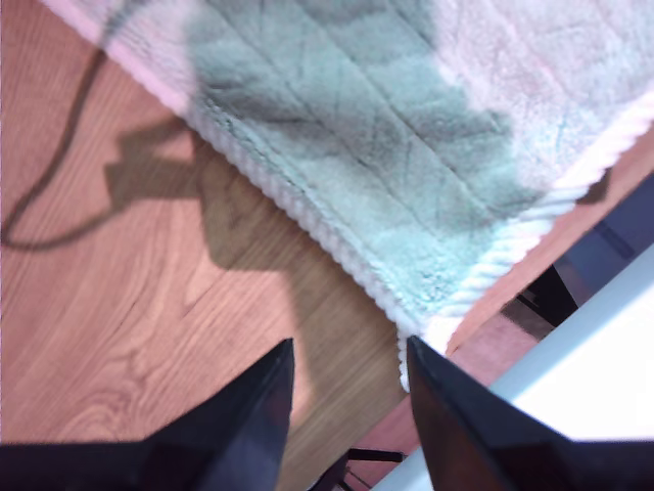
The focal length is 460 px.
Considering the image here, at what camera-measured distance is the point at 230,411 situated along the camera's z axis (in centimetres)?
9.0

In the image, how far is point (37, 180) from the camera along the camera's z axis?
0.189 metres

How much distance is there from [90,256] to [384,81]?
142 mm

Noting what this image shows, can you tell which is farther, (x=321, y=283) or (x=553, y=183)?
(x=321, y=283)

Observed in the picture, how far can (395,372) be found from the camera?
20.4 cm

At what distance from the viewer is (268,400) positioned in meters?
0.101

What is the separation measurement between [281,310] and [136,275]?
65 mm

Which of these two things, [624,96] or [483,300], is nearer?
[624,96]

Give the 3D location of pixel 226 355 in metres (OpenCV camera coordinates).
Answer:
(-0.049, 0.048, 0.211)

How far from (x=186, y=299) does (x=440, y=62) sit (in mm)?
139

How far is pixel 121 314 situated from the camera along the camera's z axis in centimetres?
20.9

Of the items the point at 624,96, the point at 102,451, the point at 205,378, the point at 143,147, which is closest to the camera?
the point at 102,451

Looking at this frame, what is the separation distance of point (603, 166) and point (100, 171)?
0.188 meters

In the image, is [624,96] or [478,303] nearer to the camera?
[624,96]

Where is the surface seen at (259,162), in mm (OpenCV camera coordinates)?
(-29, -34, 176)

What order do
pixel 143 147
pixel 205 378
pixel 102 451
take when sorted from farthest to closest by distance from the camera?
pixel 205 378, pixel 143 147, pixel 102 451

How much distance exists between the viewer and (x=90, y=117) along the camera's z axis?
17.7cm

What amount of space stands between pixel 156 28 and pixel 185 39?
11mm

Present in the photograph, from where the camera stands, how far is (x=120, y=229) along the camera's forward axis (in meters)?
0.193

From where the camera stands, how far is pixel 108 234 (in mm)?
195

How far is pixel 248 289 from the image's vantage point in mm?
197

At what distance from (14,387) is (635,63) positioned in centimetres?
30.1

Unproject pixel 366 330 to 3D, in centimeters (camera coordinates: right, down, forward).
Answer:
(1.4, 3.4, 19.8)
